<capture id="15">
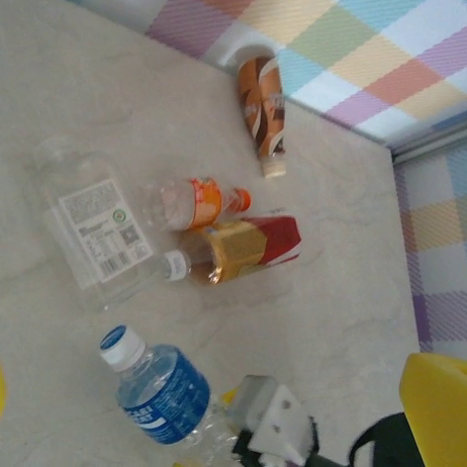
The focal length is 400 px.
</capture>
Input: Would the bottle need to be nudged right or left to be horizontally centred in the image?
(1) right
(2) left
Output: 1
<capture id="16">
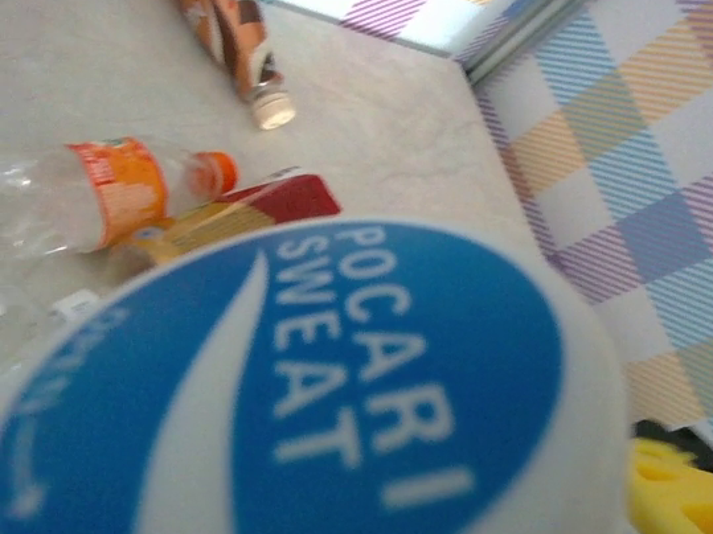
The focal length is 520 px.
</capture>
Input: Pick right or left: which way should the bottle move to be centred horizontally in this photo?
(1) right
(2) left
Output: 1
